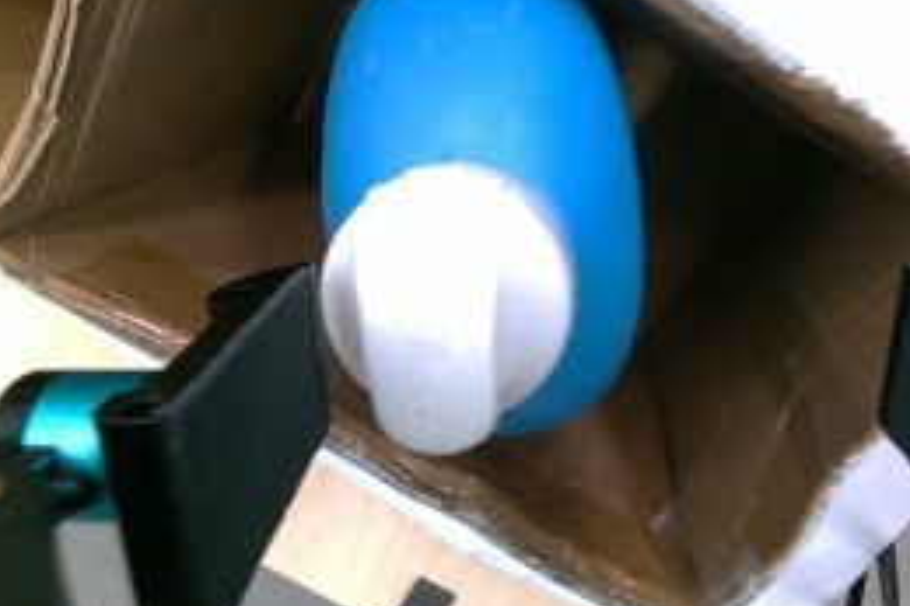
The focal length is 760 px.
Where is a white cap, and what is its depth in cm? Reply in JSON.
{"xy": [449, 278], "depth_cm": 9.0}
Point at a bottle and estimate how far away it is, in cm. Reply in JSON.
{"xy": [481, 159], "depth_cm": 10.8}
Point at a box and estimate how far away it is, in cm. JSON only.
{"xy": [78, 110], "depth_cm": 13.5}
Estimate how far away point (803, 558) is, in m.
0.332
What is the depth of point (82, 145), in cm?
14.2
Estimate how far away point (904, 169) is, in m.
0.121
